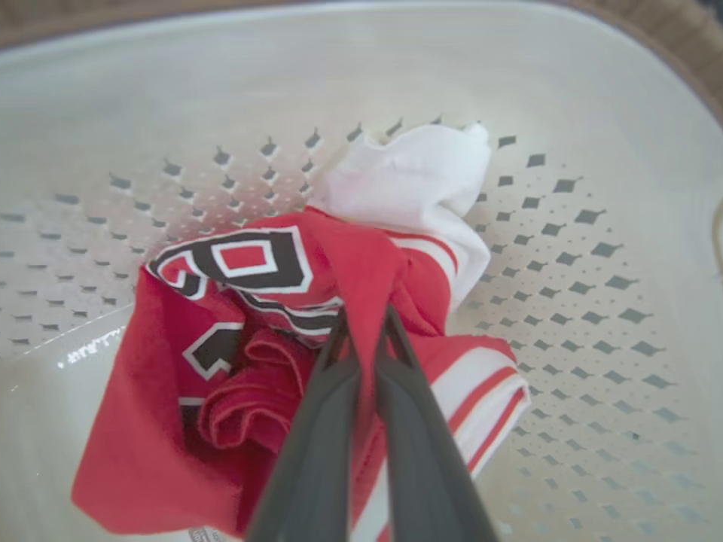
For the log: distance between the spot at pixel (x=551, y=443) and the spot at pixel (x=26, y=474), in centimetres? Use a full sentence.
The distance of the spot at pixel (x=551, y=443) from the spot at pixel (x=26, y=474) is about 22.7 cm.
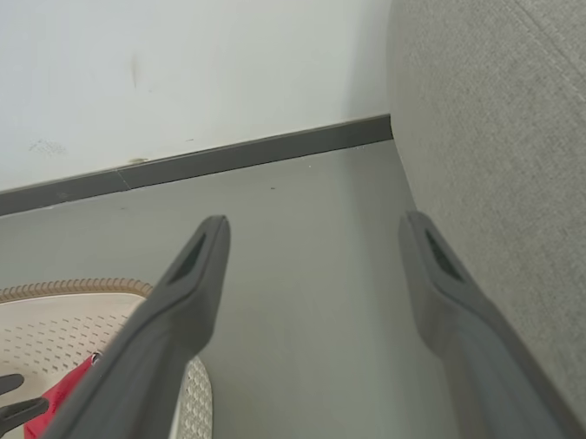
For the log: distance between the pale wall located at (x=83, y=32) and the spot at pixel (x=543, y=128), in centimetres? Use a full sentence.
The distance of the pale wall located at (x=83, y=32) from the spot at pixel (x=543, y=128) is about 43.7 cm.
